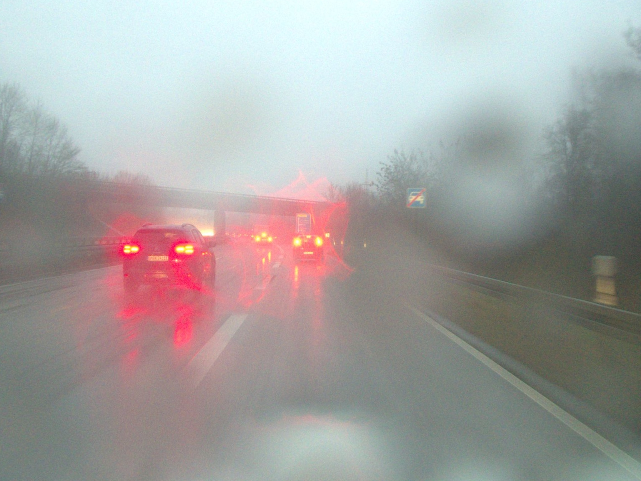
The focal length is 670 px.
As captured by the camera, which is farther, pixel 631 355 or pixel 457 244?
pixel 457 244

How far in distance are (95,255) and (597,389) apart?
11089mm

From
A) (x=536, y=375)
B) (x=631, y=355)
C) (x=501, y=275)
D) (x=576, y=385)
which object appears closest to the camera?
(x=576, y=385)

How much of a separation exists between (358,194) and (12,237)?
1137 cm

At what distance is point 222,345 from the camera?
9.09 meters

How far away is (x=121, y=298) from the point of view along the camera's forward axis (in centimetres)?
1482

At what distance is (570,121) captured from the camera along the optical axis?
22.9m

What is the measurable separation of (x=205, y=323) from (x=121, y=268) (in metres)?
2.18

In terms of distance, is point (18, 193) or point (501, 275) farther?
point (501, 275)

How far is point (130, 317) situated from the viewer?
14633 mm

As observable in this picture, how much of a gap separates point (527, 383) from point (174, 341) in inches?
375

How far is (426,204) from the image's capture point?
21798 millimetres

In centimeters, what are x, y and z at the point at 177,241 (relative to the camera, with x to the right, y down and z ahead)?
(-317, 3, 1495)

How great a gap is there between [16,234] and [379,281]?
12012mm

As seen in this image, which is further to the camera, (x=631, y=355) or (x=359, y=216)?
(x=359, y=216)

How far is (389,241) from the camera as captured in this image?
72.1 feet

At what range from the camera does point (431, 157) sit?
21714 millimetres

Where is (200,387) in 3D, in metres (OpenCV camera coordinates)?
(-1.20, 1.41, 6.76)

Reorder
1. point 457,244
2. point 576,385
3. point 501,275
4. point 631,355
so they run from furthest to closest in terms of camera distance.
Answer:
point 501,275 > point 457,244 > point 631,355 > point 576,385

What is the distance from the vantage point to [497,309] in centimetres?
1286

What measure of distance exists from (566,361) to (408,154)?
14.4 metres

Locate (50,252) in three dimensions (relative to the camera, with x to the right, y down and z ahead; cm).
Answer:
(-903, 39, 2255)

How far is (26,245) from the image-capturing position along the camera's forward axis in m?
22.3
